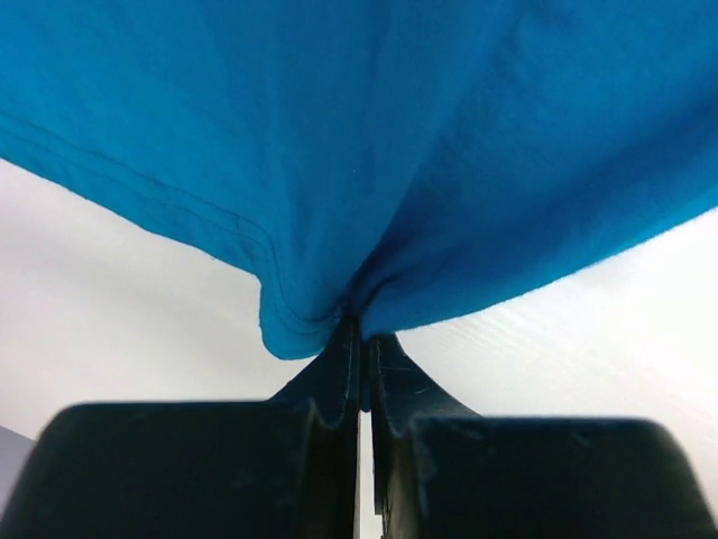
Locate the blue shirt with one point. 370,136
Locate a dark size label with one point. not in frame
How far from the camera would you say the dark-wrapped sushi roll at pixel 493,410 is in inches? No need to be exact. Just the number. not visible
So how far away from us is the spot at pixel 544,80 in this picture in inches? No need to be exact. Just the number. 4
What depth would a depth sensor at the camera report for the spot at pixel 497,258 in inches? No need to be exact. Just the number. 5
